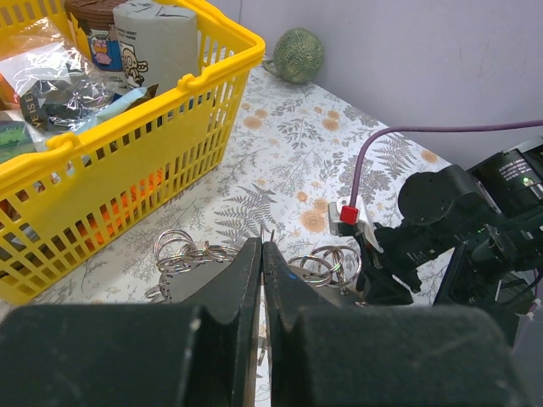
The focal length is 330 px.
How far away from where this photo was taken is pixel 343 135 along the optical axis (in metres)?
0.748

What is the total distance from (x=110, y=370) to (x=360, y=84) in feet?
2.899

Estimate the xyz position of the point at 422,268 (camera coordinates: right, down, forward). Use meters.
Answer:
(0.274, 0.107, 0.574)

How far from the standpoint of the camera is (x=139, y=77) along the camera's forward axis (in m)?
0.459

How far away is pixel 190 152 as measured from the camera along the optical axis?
1.649 feet

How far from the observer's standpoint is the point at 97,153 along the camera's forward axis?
1.129 ft

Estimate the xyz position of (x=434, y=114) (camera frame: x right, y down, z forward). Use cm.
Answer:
(39.0, -21.0, 75.7)

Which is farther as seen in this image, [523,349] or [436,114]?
[436,114]

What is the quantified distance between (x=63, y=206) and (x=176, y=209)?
0.215 m

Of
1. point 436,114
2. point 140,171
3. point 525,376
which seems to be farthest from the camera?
point 436,114

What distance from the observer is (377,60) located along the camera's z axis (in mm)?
761

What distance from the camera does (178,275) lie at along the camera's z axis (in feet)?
1.558

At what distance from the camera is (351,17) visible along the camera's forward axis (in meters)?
0.738

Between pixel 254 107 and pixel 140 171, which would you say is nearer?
pixel 140 171

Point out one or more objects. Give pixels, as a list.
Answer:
- keyring (327, 264)

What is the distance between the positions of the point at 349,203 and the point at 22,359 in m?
0.391

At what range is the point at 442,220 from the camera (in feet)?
1.093

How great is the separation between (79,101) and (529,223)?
0.565 m
